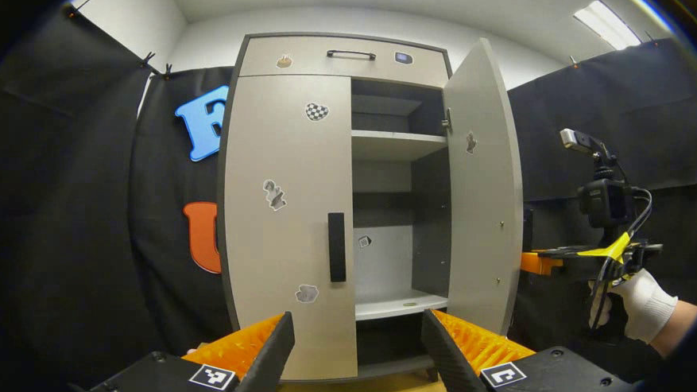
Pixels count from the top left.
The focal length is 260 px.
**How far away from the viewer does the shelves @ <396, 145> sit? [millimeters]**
Roughly 591 mm.

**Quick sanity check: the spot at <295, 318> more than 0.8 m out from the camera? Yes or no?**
no

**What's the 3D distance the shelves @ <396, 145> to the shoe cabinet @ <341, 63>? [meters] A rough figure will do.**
0.26 m or so.

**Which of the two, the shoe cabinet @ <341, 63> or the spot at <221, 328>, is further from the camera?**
I'd go with the spot at <221, 328>.

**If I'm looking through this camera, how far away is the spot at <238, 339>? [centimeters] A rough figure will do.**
That's 10 cm.

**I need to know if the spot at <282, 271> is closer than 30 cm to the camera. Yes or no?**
no

